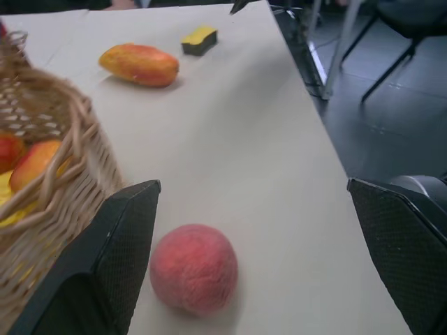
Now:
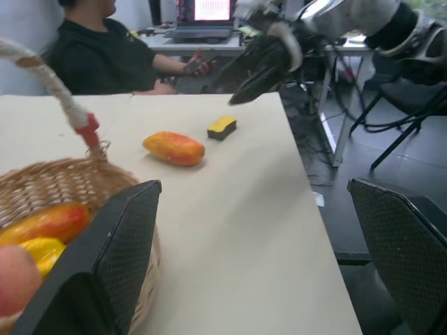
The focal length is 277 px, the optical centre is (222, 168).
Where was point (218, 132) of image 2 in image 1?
[195, 45]
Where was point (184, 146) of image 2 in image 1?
[151, 60]
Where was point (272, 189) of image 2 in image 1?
[264, 109]
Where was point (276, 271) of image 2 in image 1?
[274, 203]
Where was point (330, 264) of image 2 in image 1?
[340, 192]
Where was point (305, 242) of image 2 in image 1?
[308, 168]
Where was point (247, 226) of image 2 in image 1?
[236, 153]
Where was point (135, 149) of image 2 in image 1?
[91, 71]
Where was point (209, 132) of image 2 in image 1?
[183, 46]
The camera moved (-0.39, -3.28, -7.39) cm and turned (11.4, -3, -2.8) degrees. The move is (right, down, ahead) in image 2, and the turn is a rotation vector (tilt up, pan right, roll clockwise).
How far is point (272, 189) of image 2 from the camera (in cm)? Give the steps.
Match in image 1: (264, 109)
Lens distortion: small
Without the rotation = (264, 109) rotated by (-11.4, 3, 2.8) degrees = (279, 167)
Disparity in y = 167 − 189 = -22 px
Pixels from centre = 167 − 168 = -1 px
Depth = (focal length × move down − pixels from centre × move ahead) ÷ disparity = (277 × (-3.28) − (-1) × (-7.39)) ÷ (-22) = (-908.56 − 7.39) ÷ (-22) = -915.95 ÷ (-22) = 41.6 cm
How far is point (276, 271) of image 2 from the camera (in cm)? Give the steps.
Match in image 1: (274, 203)
Lens distortion: small
Without the rotation = (274, 203) rotated by (-11.4, 3, 2.8) degrees = (289, 265)
Disparity in x = 289 − 276 = 13 px
Pixels from centre = 289 − 222 = 67 px
Depth = (focal length × move right − pixels from centre × move ahead) ÷ disparity = (277 × (-0.39) − 67 × (-7.39)) ÷ 13 = (-108.03 − (-495.13)) ÷ 13 = 387.1 ÷ 13 = 29.8 cm
